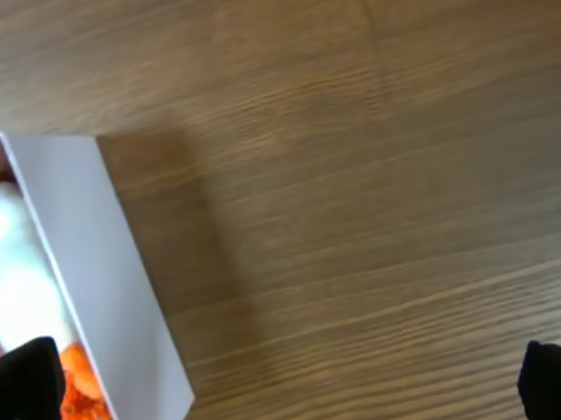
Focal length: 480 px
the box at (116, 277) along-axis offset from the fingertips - 16.1 centimeters.
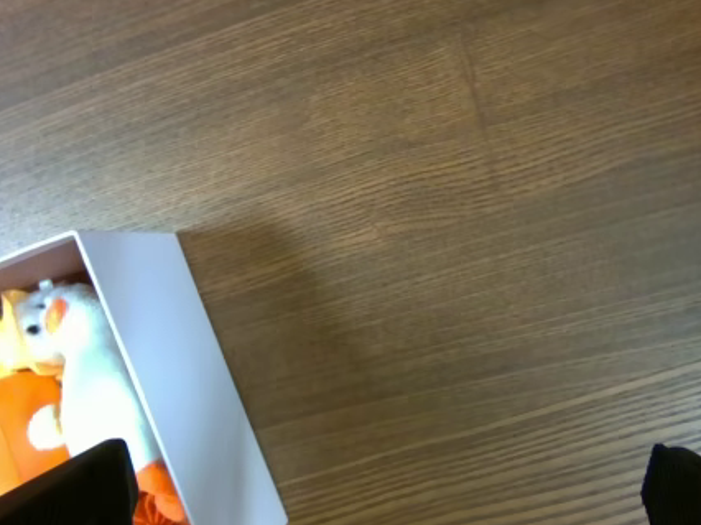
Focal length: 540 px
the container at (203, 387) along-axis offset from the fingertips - 16.4 centimeters.
